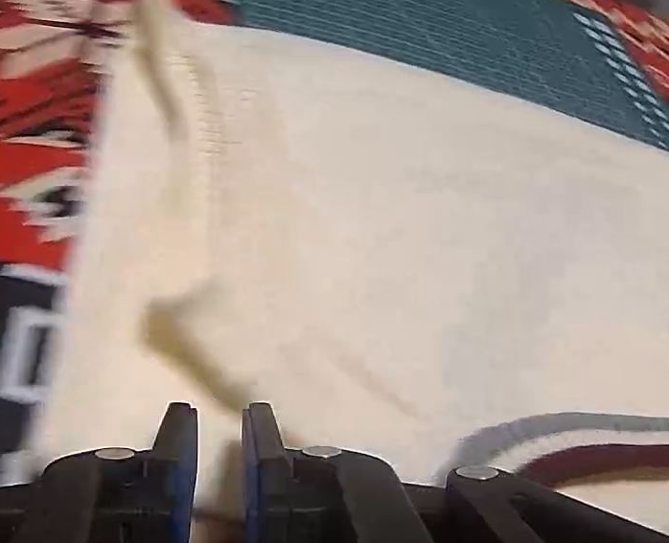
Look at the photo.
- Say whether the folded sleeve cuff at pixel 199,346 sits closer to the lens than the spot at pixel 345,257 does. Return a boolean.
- True
